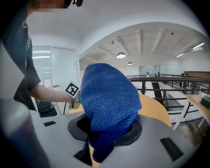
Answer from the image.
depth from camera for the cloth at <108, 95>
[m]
0.07 metres
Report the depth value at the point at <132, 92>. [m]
0.07 metres
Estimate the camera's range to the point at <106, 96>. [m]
0.07 metres
